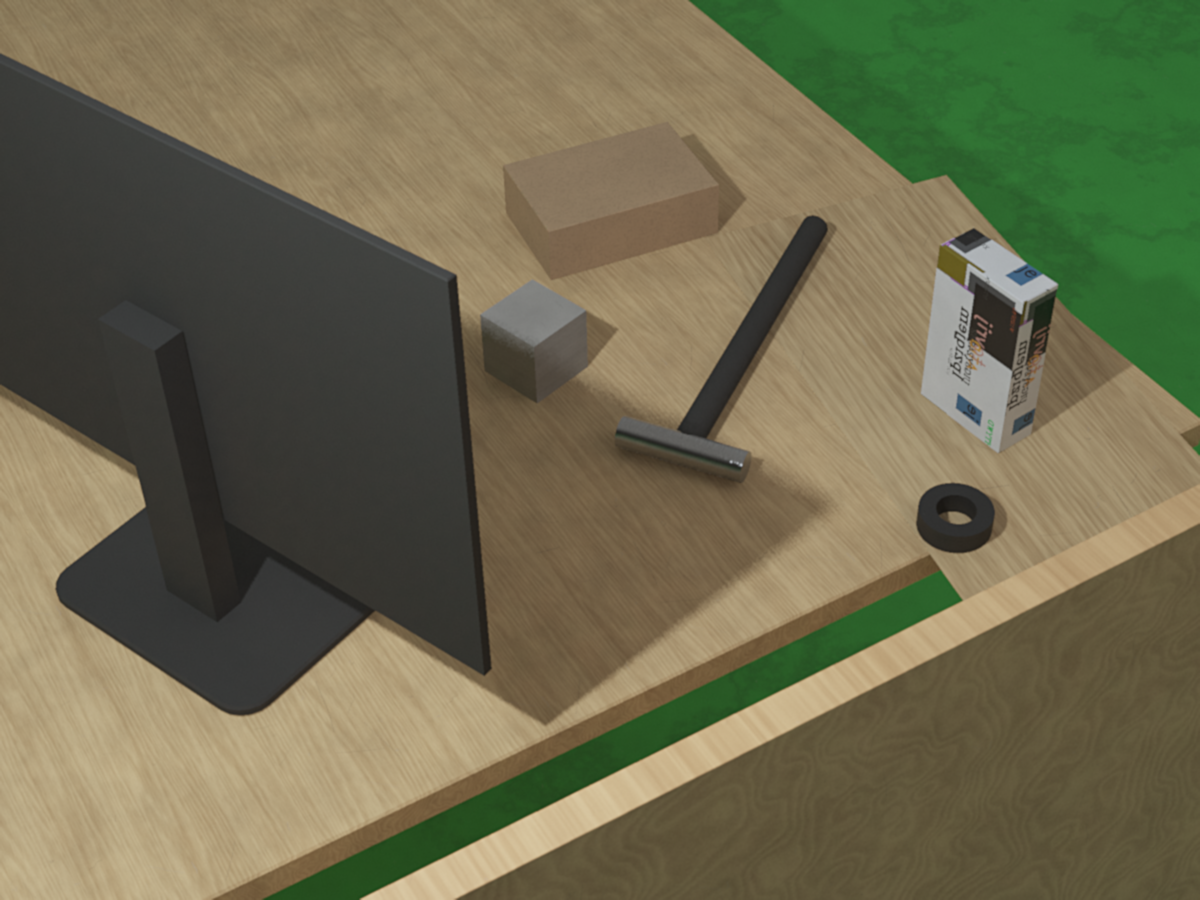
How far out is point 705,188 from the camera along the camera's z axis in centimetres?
179.0

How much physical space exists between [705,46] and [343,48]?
38.3 cm

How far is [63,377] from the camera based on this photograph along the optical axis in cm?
146.7

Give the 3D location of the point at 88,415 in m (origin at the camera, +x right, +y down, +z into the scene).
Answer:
(-0.385, -0.026, 1.477)

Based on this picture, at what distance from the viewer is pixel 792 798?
90.5cm

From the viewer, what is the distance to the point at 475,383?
1686 millimetres

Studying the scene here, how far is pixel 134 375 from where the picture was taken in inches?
52.43

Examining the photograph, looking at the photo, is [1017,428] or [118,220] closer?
[118,220]

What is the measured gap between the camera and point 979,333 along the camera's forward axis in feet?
5.120

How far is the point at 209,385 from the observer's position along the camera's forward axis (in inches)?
52.37

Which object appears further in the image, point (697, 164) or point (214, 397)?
point (697, 164)

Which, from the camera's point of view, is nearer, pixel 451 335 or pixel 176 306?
pixel 451 335

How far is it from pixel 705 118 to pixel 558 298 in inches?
15.39

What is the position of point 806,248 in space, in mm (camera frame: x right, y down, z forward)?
(187, -182, 1775)

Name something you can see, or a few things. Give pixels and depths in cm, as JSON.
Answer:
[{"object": "cube", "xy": [534, 340], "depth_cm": 162.8}, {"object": "monitor", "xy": [236, 400], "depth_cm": 131.8}]

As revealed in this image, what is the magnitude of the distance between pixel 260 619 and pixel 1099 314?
5.231ft

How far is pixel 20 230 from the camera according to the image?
4.509 ft

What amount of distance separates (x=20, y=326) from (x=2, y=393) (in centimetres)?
24.3
